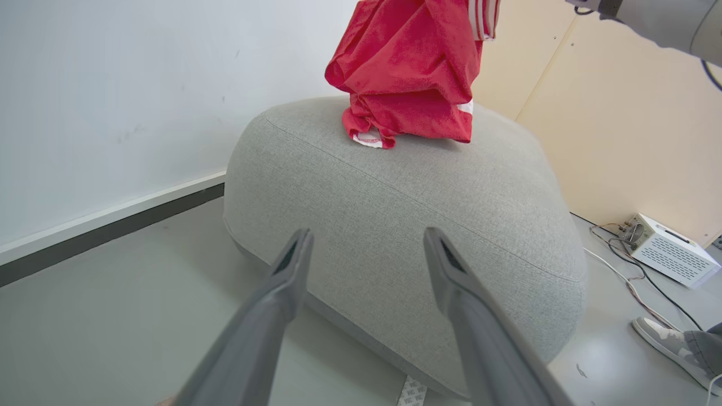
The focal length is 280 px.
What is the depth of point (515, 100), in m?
1.311
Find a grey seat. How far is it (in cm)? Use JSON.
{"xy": [406, 214], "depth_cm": 33.9}
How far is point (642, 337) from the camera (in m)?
0.775
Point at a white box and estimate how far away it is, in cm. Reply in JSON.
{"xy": [668, 248], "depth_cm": 108.3}
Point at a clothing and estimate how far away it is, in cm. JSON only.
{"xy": [412, 74], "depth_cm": 34.9}
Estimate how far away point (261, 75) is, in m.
0.638
